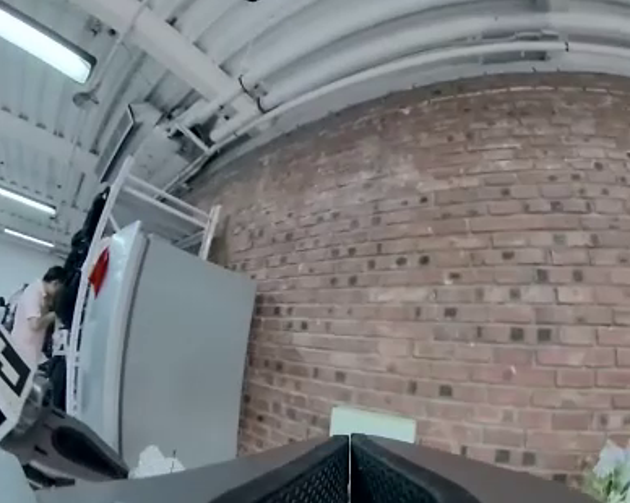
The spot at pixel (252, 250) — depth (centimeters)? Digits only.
131.2
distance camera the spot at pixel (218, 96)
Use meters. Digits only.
1.378
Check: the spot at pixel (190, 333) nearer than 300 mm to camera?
No.
